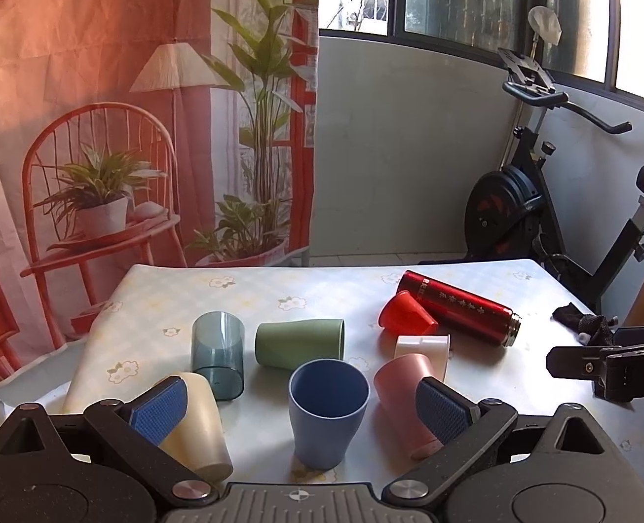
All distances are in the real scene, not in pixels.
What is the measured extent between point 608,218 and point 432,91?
2.894 feet

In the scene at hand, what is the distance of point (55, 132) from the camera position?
0.623m

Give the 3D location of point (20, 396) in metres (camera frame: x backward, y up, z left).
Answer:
(-0.747, -0.373, 0.872)

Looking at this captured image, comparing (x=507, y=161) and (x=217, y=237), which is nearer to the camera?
(x=217, y=237)

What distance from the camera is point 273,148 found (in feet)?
3.603

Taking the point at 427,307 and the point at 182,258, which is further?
the point at 182,258

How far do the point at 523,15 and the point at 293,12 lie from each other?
1305 millimetres

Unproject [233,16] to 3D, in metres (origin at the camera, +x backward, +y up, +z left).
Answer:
(-0.808, 0.662, 0.223)

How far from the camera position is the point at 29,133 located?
57.6 centimetres

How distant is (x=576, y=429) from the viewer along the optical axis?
7.5cm

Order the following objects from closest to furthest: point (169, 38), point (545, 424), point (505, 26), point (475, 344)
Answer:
point (545, 424) → point (475, 344) → point (169, 38) → point (505, 26)

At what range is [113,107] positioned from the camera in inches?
27.72

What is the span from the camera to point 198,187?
3.204 ft

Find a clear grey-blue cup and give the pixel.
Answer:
(218, 353)

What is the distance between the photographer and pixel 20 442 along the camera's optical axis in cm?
6.2

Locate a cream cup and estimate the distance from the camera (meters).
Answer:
(201, 429), 0.307 meters

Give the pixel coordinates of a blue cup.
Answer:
(328,412)

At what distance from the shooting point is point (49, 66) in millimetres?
546

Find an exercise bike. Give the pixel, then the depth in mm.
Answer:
(549, 207), 1124 mm

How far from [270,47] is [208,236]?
59.8 centimetres

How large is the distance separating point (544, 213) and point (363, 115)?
2.635ft
